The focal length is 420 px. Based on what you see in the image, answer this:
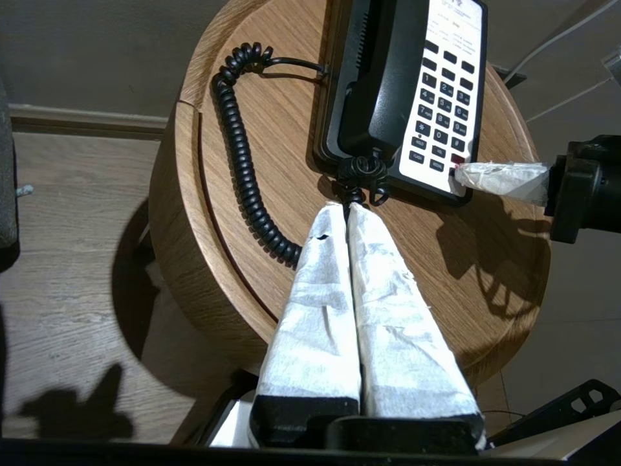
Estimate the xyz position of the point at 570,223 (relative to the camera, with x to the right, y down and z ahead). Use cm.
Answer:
(18.1, -0.7, 29.5)

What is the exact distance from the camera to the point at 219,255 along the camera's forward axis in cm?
28.3

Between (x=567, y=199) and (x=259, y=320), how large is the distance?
0.226 m

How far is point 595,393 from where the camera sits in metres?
0.958

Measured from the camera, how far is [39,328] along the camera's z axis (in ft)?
2.471

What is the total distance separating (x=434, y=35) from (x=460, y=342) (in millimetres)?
276

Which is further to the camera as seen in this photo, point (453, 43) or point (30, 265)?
point (30, 265)

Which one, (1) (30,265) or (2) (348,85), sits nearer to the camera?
(2) (348,85)

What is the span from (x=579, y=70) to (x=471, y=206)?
0.675m

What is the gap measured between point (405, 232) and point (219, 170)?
169 millimetres

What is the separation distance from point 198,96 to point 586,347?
1.085m

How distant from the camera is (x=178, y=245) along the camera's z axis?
299mm

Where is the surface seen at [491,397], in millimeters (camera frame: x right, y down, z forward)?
(504, 459, 1172)

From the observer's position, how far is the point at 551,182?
1.031 feet

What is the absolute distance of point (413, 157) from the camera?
35.0 centimetres

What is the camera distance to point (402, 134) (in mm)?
309

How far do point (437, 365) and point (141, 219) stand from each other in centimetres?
88.6

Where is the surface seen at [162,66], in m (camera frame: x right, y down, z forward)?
(-0.236, -0.265, 0.670)

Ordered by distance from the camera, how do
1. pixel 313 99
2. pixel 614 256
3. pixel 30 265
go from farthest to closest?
pixel 614 256, pixel 30 265, pixel 313 99

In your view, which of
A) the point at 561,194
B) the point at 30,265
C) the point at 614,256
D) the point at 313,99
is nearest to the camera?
the point at 561,194

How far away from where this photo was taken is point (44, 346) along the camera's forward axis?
75.3cm

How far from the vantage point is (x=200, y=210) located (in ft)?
0.939

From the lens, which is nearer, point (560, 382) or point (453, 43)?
point (453, 43)
